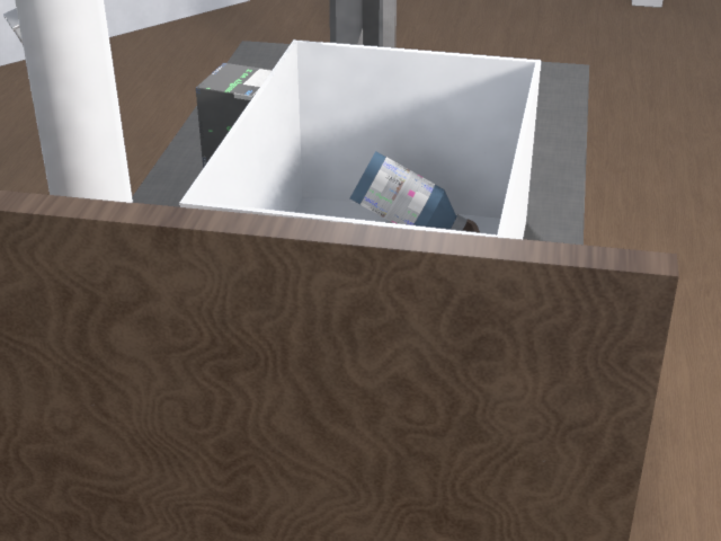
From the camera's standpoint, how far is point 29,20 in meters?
0.890

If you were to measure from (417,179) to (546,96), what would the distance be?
48.9 centimetres

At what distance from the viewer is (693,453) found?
2134 mm

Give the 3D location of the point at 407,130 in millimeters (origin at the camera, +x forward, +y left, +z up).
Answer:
(1382, -58, 175)

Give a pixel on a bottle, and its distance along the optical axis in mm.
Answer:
(404, 196), 1317 mm

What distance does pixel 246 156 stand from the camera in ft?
3.937

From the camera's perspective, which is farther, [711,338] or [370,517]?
[711,338]

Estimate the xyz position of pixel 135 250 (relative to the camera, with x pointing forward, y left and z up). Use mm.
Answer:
(576, 117, 10)

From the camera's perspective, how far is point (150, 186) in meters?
1.500

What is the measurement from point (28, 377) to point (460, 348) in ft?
0.832

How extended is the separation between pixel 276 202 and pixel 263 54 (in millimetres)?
601

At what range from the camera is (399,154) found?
55.26 inches

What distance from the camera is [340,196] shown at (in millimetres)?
1457

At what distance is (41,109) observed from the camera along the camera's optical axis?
0.928 meters

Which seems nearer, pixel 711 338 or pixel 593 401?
pixel 593 401

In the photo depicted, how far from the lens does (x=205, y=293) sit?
58.3 centimetres

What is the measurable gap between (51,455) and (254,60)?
4.153ft

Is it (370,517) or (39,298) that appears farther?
(370,517)
